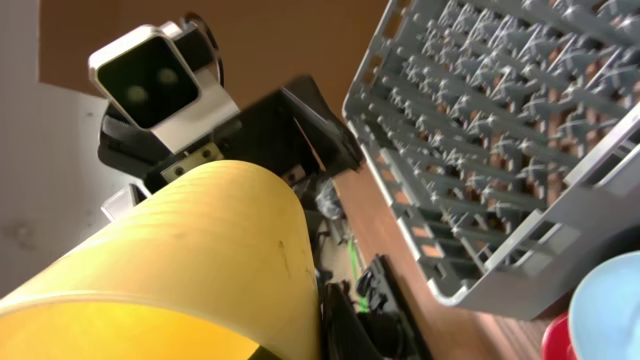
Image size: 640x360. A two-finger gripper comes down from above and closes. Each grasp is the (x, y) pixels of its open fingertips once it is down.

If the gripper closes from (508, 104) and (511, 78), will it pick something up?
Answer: Yes

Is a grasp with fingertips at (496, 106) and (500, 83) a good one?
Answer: No

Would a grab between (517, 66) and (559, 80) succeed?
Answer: Yes

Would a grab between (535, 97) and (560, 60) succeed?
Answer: No

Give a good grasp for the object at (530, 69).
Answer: [[527, 87], [546, 59]]

